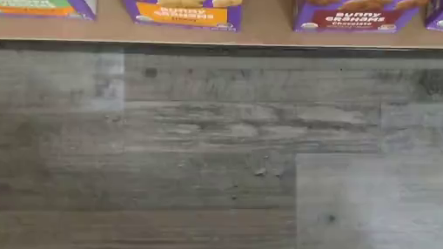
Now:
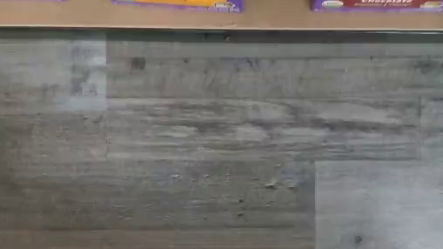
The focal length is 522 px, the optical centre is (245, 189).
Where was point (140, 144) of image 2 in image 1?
[152, 139]
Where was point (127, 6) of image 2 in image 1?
[146, 25]
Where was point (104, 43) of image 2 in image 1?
[122, 56]
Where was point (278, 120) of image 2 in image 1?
[265, 120]
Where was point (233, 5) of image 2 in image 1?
[232, 26]
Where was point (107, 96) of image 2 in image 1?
[124, 99]
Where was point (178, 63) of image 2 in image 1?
[184, 73]
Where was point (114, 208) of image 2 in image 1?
[129, 192]
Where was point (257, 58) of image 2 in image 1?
[249, 69]
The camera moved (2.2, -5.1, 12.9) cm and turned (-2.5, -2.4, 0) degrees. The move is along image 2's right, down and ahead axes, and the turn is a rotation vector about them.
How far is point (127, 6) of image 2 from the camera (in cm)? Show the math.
Match in image 1: (146, 25)
Lens distortion: small
With the camera's turn undone = (146, 25) rotated by (2.5, 2.4, 0) degrees = (167, 1)
Shift in x = 167 - 127 = 40 px
Pixels from centre = 167 - 245 = -78 px
Depth = (focal length * move right - pixels from centre * move ahead) / shift = (522 * 2.2 - (-78) * 12.9) / 40 = (1148.4 - (-1006.2)) / 40 = 2154.6 / 40 = 53.9 cm
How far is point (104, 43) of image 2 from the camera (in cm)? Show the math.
Match in image 1: (122, 56)
Lens distortion: small
With the camera's turn undone = (122, 56) rotated by (2.5, 2.4, 0) degrees = (144, 33)
Shift in x = 144 - 104 = 40 px
Pixels from centre = 144 - 245 = -101 px
Depth = (focal length * move right - pixels from centre * move ahead) / shift = (522 * 2.2 - (-101) * 12.9) / 40 = (1148.4 - (-1302.9)) / 40 = 2451.3 / 40 = 61.3 cm
